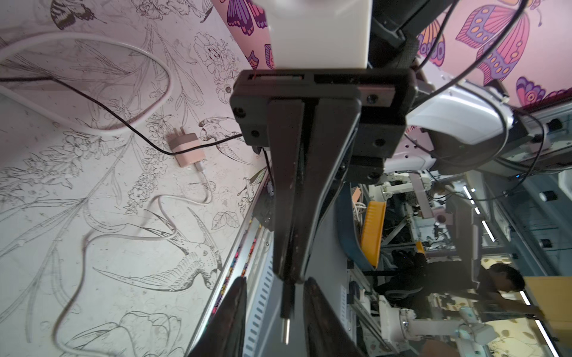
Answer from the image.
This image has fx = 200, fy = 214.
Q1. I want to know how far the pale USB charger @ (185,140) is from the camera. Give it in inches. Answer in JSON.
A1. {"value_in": 12.8}

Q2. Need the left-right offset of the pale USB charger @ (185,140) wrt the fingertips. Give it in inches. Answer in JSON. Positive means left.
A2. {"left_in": 5.8}

